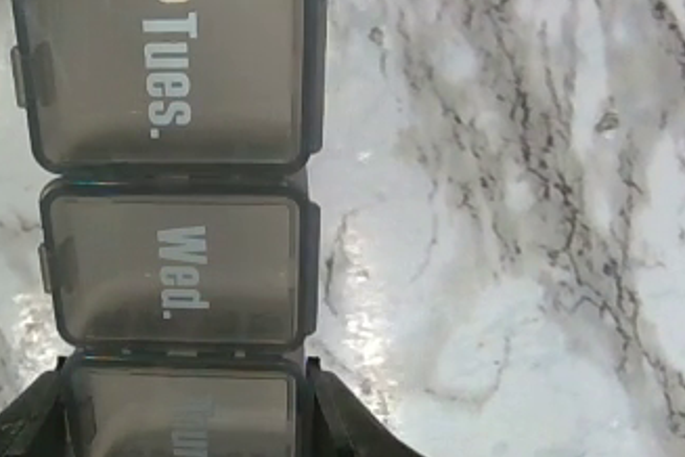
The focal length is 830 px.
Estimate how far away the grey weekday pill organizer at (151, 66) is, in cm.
11.1
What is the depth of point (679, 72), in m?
0.229
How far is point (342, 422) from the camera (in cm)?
11.4
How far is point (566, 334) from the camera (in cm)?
24.1
